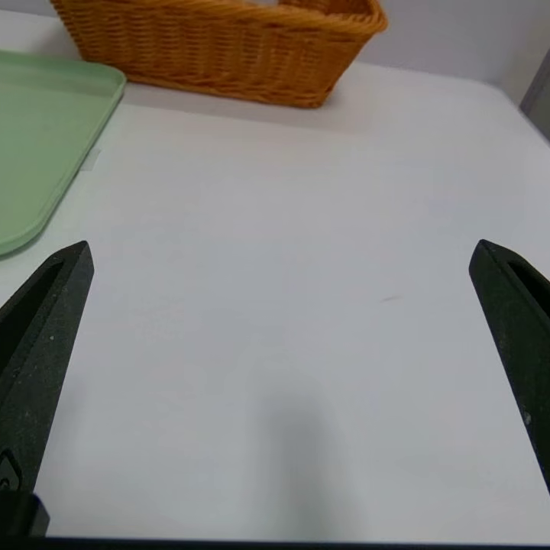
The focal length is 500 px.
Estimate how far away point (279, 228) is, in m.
0.311
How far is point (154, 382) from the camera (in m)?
0.215
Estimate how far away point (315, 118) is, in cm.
44.6
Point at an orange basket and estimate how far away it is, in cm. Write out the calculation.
Pixel: (231, 48)
Edge pixels: (81, 53), (357, 53)
Size in pixels = 357 - 81 = 276 px
True size: about 23.9 cm
Distance = focal length * true size / size in pixels = 500 * 23.9 / 276 = 43.3 cm
